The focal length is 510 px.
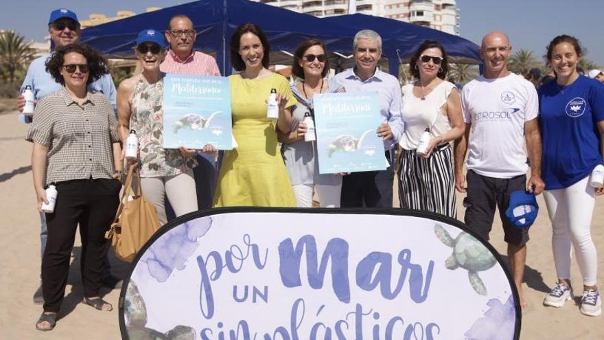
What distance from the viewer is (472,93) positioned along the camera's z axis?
376 cm

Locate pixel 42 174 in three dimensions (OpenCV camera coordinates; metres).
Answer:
(-1.81, 0.03, 3.55)

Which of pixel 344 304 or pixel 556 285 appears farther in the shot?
pixel 556 285

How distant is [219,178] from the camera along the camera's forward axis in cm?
355

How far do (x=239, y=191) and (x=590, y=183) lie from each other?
2527 millimetres

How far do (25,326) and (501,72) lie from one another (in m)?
4.02

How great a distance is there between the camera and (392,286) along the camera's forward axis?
226 centimetres

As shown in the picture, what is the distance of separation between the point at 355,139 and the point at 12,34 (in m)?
54.0

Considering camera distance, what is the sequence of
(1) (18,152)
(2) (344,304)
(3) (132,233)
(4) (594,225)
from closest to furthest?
1. (2) (344,304)
2. (3) (132,233)
3. (4) (594,225)
4. (1) (18,152)

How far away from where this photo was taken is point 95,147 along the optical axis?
12.0ft

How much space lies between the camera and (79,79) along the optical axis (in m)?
3.59

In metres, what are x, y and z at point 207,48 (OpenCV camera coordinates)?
(-1.30, -1.67, 7.02)

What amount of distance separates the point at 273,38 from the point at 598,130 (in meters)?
4.81

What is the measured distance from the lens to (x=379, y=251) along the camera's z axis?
2.27m

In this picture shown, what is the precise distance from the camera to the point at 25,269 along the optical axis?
17.5 feet

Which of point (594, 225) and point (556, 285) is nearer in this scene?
point (556, 285)

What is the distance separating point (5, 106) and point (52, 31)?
37.0 metres

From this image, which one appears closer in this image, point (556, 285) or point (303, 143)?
point (303, 143)

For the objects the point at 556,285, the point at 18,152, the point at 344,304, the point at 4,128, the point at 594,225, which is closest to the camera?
the point at 344,304

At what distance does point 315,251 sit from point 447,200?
1708 mm

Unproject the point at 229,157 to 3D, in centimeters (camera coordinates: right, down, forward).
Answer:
(-50, -8, 350)

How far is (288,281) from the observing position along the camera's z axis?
231 centimetres

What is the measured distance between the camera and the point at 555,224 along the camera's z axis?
4.09 metres
